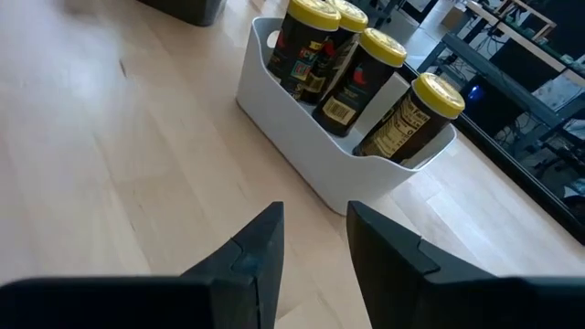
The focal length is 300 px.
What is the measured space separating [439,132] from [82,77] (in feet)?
1.04

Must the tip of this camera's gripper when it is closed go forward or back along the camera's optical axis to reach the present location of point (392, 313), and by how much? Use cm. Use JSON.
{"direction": "back", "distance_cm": 3.0}

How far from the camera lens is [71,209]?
7.25 inches

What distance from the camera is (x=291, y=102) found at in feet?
0.83

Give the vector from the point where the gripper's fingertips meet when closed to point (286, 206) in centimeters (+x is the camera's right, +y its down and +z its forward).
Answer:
(-1.5, 1.7, 14.5)

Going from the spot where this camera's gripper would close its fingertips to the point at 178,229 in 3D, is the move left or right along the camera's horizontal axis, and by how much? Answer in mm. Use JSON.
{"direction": "left", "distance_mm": 88}

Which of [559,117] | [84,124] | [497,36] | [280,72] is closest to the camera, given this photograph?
[84,124]

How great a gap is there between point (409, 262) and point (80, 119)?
0.837ft

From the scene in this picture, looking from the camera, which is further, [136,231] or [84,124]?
[84,124]

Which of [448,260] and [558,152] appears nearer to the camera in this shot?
[448,260]

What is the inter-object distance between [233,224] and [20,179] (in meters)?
0.14

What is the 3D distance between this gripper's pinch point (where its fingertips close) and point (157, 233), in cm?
13.4

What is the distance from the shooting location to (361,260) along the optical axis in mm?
98

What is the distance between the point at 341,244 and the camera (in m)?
0.25

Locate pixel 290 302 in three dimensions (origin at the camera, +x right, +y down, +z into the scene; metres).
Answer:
(-0.001, 0.094, 0.202)

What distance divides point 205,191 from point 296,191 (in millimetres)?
81

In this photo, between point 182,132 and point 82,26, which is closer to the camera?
point 182,132

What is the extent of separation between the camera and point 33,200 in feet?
0.59

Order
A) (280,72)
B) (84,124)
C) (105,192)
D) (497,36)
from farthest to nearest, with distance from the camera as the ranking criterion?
(497,36) > (280,72) > (84,124) > (105,192)

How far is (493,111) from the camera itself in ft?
8.94

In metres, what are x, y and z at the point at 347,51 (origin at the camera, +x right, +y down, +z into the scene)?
(0.058, -0.116, 0.306)

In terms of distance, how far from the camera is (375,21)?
3504 millimetres

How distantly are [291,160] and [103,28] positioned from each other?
0.24 meters

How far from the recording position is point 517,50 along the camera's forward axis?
2.66m

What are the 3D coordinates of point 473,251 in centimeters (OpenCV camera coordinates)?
(19.4, 9.4, 31.5)

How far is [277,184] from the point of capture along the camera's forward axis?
265 mm

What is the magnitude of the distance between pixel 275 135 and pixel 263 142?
0.049ft
